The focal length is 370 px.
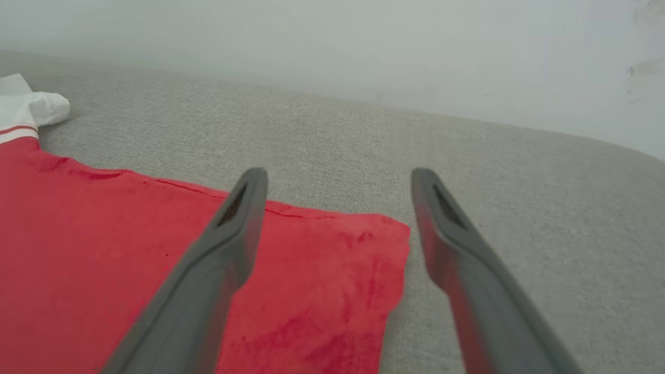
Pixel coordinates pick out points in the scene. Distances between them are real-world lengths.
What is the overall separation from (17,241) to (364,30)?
1.481 feet

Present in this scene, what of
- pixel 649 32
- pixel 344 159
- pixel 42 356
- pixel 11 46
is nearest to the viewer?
pixel 42 356

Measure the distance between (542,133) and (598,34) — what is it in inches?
8.06

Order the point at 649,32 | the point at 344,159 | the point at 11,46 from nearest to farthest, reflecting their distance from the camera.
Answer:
the point at 344,159
the point at 649,32
the point at 11,46

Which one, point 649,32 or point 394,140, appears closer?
point 394,140

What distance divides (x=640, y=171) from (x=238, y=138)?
374 millimetres

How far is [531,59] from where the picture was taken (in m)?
0.487

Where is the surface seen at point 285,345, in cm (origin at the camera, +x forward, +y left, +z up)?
(18.6, 2.3, -7.7)

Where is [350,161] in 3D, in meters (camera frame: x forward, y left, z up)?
(0.296, -0.014, 0.022)

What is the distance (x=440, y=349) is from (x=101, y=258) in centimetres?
19.4

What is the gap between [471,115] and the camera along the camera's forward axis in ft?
1.836

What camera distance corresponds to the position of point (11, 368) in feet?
0.558

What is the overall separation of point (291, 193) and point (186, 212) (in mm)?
71

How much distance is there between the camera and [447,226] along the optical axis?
85 mm

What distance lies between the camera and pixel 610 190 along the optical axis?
0.305 m

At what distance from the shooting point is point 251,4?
512 millimetres

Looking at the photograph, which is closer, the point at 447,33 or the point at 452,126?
the point at 452,126

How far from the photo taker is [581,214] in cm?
27.6

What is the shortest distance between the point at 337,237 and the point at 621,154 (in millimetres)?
324

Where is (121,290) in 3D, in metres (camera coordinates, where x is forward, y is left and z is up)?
(0.200, 0.114, -0.055)

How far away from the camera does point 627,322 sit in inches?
8.40

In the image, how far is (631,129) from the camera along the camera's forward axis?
0.520 meters

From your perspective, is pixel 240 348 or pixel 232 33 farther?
pixel 232 33
